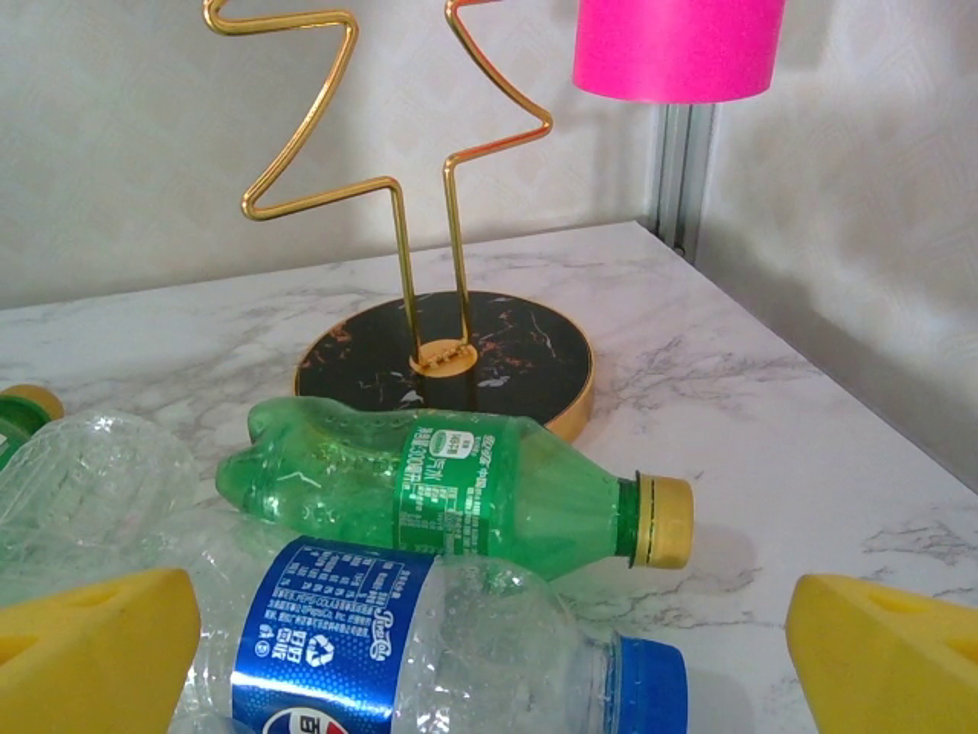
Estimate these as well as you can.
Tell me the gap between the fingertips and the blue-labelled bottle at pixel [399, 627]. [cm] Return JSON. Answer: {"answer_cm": 6.6}
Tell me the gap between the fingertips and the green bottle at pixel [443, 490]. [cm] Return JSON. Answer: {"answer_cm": 9.4}
